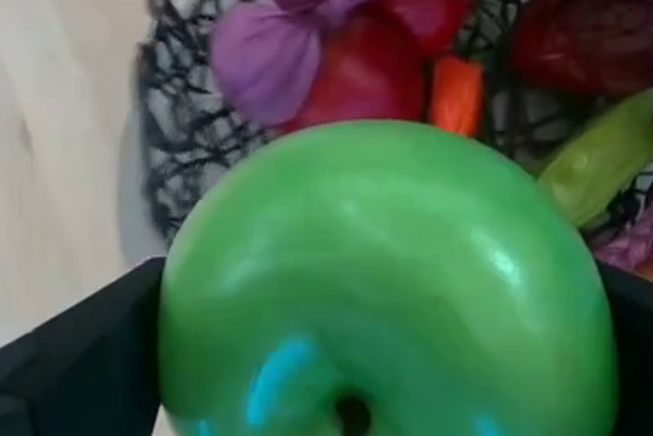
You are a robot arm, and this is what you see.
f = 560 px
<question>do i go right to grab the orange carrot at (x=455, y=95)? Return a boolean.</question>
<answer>True</answer>
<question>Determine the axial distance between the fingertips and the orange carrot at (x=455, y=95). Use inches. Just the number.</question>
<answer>6.7</answer>
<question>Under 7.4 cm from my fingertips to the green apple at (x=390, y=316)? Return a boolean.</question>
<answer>True</answer>
